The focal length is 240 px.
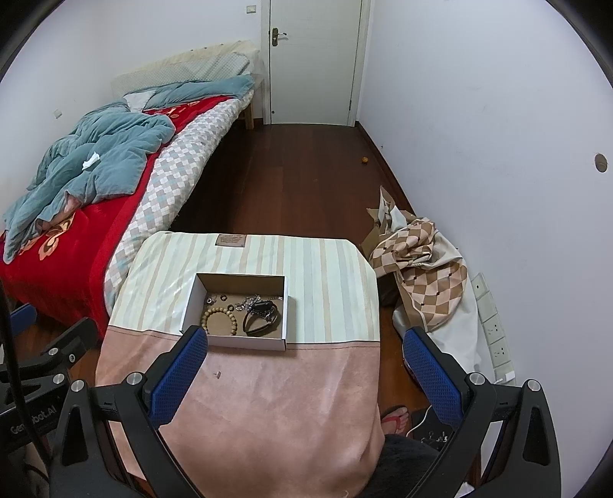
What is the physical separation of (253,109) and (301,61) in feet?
2.26

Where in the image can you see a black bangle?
(264, 320)

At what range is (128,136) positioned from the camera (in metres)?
0.72

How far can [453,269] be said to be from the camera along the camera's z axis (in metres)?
0.73

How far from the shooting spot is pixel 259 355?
40.1 centimetres

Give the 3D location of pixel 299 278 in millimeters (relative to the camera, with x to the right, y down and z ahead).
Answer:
(-11, 39, 503)

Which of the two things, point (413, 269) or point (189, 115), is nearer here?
point (413, 269)

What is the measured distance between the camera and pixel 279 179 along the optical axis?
4.897ft

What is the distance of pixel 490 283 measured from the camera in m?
0.65

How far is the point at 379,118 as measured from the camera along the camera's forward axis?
1581 mm

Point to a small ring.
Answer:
(218, 374)

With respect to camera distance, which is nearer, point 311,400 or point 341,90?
point 311,400

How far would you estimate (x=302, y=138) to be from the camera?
1.92 metres

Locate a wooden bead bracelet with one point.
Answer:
(221, 321)

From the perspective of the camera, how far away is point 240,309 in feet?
1.48

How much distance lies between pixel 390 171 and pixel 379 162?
0.21 m

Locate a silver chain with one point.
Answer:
[248, 301]

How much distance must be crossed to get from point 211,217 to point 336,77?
69.47 inches

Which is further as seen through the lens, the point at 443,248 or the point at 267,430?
the point at 443,248

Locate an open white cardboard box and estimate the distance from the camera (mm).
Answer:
(191, 299), 393 mm

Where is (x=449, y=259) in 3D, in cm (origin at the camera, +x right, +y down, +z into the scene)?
(51.1, -0.3, 72.3)

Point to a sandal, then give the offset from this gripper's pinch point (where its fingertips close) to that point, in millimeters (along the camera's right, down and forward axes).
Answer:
[396, 418], offset (309, 494, 491)

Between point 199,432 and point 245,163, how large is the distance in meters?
1.68
